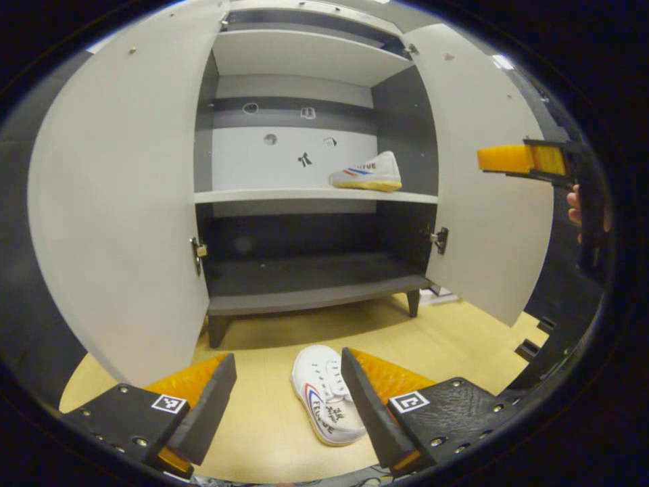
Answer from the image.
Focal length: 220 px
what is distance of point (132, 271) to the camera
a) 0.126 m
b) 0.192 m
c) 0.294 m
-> a) 0.126 m
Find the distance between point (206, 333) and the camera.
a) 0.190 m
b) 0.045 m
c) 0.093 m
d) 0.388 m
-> d) 0.388 m
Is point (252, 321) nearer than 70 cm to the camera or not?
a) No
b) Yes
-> b) Yes
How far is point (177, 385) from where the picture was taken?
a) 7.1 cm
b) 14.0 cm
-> a) 7.1 cm
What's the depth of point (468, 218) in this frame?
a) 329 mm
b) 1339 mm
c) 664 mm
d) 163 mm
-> a) 329 mm
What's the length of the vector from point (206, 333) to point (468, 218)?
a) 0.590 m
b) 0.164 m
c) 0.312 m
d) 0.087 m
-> a) 0.590 m
